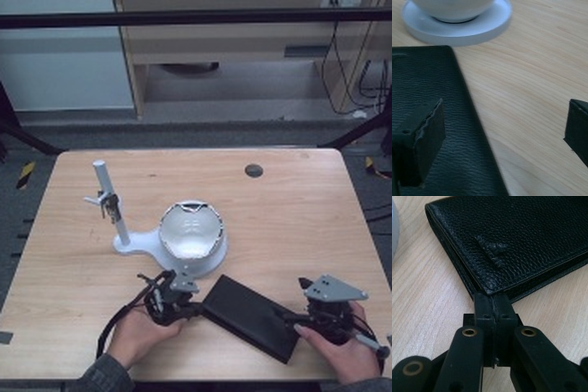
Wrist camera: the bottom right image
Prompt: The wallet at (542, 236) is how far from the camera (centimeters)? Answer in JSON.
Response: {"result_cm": 10.6}

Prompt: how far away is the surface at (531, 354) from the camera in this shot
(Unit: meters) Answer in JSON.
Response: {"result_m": 0.061}

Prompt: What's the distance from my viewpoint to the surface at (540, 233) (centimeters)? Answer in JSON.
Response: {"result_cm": 10.8}

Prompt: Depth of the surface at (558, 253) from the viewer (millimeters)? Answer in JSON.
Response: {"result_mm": 102}

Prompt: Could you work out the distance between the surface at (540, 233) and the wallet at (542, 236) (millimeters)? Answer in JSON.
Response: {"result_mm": 3}

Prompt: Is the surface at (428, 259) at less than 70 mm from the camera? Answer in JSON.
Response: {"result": false}

